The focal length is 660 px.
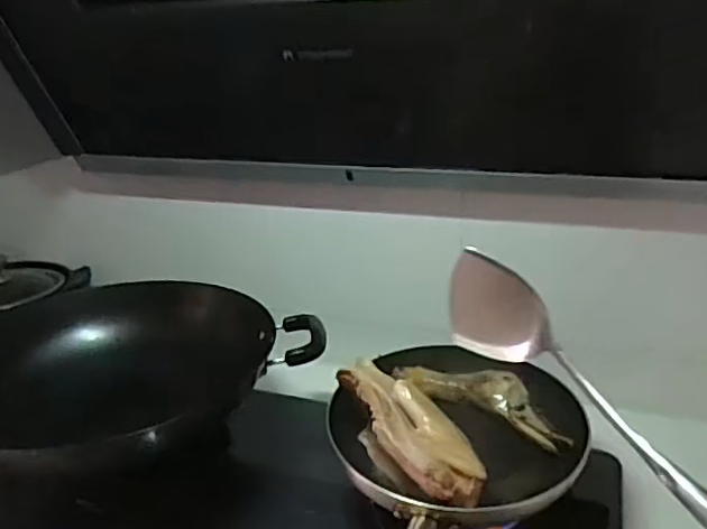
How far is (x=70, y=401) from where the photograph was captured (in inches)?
33.23

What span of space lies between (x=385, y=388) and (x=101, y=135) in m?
0.582

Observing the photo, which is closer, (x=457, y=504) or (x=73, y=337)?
(x=457, y=504)

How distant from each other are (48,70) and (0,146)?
0.873ft

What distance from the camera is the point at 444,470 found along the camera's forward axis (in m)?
0.614

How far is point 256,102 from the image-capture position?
97.1cm

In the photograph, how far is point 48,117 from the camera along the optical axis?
936mm

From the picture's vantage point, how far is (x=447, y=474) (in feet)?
2.006

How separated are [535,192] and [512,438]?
0.322m

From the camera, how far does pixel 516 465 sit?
2.302ft

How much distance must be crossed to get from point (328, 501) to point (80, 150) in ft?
2.048

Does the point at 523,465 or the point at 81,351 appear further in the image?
the point at 81,351

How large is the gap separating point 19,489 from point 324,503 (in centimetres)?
38.6

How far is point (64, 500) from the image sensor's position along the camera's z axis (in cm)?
79.8

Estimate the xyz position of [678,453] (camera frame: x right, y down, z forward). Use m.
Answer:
(0.412, 0.240, 0.840)

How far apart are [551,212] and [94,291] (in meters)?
0.611

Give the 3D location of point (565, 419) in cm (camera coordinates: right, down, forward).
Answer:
(22.9, 16.9, 71.7)

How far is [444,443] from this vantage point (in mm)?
639

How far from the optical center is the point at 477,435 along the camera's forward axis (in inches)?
29.54

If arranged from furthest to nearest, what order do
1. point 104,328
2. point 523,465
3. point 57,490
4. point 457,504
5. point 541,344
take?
point 104,328 → point 57,490 → point 523,465 → point 457,504 → point 541,344

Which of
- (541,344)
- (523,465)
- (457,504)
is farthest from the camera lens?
(523,465)

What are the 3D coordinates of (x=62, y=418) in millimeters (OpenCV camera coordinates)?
(-367, 195, 835)

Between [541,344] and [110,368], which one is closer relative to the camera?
[541,344]
